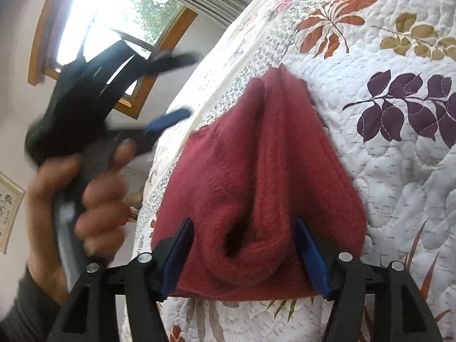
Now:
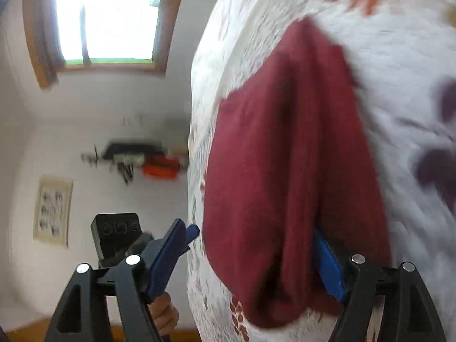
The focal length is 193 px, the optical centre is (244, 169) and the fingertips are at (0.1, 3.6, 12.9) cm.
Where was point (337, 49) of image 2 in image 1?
[301, 81]
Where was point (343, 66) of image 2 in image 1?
[303, 89]
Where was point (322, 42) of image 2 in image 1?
[291, 78]
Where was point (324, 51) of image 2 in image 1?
[290, 81]
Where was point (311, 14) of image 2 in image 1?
[286, 64]
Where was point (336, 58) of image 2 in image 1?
[298, 85]
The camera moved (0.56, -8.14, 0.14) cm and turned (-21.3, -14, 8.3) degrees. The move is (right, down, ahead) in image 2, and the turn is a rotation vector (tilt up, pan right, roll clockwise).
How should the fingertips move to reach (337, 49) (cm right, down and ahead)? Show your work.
In image 1: (301, 81)
Lens distortion: large, but it mostly cancels out here
Without the rotation = (301, 81) rotated by (21.3, 14, -8.3) degrees = (362, -68)
Shift in y = -68 - 49 = -117 px
Pixels from centre = -68 - 169 = -237 px
Depth = (focal length * move down - pixels from centre * move ahead) / shift = (193 * (-8.14) - (-237) * 0.14) / (-117) = (-1571.02 - (-33.18)) / (-117) = -1537.84 / (-117) = 13.1 cm
Right of the camera: about 8.1 cm
Down from the camera: about -10.5 cm
Offset = (right, down, depth) - fingertips = (8.1, -10.5, 13.1) - (0.1, 3.6, 12.9) = (8.0, -14.1, 0.2) cm
Between the fingers? no
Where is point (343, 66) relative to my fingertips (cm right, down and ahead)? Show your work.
In image 1: (303, 89)
Lens distortion: large, but it mostly cancels out here
Without the rotation = (303, 89) rotated by (21.3, 14, -8.3) degrees = (365, -54)
Shift in y = -54 - 66 = -120 px
Pixels from centre = -54 - 169 = -223 px
Depth = (focal length * move down - pixels from centre * move ahead) / shift = (193 * (-8.14) - (-223) * 0.14) / (-120) = (-1571.02 - (-31.22)) / (-120) = -1539.8 / (-120) = 12.8 cm
Right of the camera: about 8.2 cm
Down from the camera: about -8.5 cm
Offset = (right, down, depth) - fingertips = (8.2, -8.5, 12.8) - (0.1, 3.6, 12.9) = (8.1, -12.1, -0.1) cm
Between the fingers? no
